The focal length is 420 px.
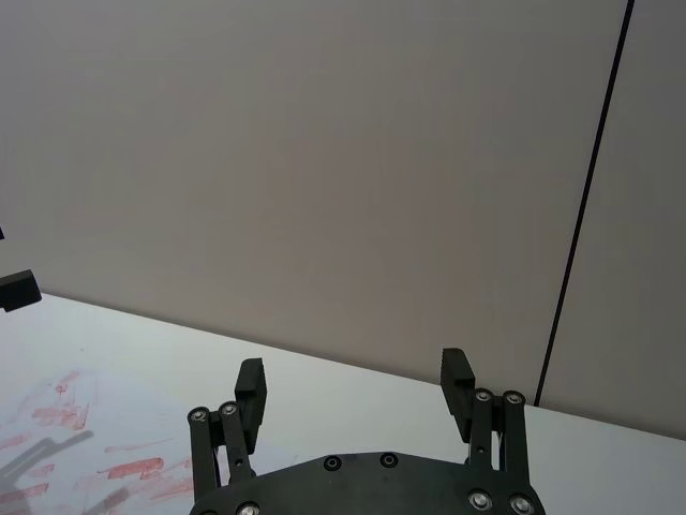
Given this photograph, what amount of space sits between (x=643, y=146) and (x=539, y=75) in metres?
0.10

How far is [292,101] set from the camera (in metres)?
0.40

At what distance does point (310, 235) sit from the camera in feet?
1.50

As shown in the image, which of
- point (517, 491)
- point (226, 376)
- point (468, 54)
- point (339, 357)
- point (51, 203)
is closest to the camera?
point (517, 491)

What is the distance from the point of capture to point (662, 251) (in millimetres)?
342

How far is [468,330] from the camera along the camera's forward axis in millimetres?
439

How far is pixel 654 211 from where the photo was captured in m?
0.33

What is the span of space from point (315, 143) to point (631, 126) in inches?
10.35

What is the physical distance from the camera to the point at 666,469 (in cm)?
36.5

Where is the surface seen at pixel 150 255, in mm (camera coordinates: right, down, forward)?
(-252, -3, 556)

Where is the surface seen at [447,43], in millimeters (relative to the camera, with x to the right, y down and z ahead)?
(85, -173, 337)

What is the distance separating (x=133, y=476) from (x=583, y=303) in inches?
16.64

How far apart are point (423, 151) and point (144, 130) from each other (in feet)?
1.04

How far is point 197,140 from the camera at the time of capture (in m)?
0.46

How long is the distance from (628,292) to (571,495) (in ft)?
0.58

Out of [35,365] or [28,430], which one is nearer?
[28,430]

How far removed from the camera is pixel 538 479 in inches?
14.13

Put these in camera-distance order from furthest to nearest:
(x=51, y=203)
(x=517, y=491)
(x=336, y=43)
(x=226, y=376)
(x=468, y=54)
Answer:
1. (x=51, y=203)
2. (x=226, y=376)
3. (x=336, y=43)
4. (x=468, y=54)
5. (x=517, y=491)

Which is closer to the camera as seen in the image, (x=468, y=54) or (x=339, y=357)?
(x=468, y=54)

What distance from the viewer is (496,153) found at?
35.9 cm

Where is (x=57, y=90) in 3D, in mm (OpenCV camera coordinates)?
(-337, -199, 497)

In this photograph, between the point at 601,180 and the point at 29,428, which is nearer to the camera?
the point at 601,180

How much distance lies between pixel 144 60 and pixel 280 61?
0.524 feet
